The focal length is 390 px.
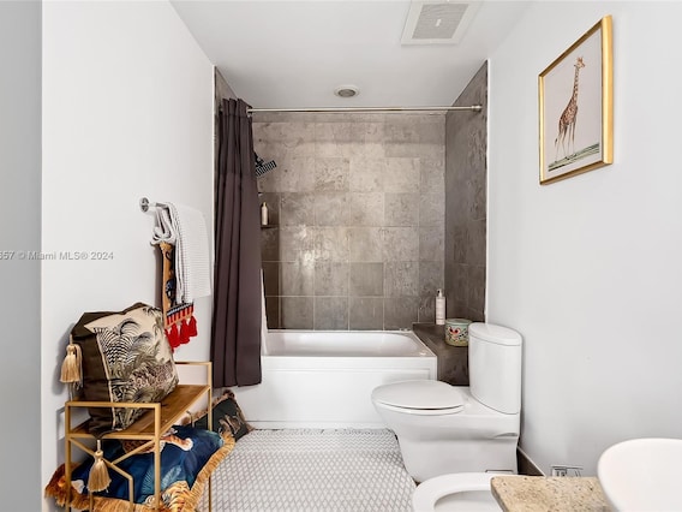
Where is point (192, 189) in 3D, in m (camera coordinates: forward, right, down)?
(2.17, -0.83, -0.37)

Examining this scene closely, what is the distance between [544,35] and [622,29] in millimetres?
548

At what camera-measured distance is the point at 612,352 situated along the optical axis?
129 cm

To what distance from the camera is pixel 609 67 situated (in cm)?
126

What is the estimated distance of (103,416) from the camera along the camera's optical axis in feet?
3.86

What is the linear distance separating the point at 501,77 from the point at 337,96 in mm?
1199

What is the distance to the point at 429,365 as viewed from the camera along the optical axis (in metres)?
2.51

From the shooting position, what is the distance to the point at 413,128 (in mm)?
3295

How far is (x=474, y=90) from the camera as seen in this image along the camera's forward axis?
2.57 meters

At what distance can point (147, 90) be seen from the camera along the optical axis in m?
1.65

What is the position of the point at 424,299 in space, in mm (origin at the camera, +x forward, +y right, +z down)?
(3321, 719, 377)

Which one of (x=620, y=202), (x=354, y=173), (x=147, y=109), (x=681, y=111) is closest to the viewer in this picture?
(x=681, y=111)

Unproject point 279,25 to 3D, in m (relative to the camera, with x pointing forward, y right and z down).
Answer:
(2.00, -0.32, -1.19)

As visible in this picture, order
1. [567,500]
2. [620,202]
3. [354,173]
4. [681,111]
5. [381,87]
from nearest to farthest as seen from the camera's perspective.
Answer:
1. [567,500]
2. [681,111]
3. [620,202]
4. [381,87]
5. [354,173]

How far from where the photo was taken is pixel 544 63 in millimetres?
1712

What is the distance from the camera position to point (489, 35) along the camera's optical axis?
82.1 inches

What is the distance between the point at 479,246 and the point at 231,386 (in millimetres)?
1819

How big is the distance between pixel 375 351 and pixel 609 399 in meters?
2.02

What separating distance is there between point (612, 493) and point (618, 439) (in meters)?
0.81

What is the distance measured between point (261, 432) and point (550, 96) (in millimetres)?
2453

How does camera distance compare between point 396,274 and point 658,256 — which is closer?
point 658,256

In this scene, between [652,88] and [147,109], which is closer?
[652,88]

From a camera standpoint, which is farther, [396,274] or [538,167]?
[396,274]
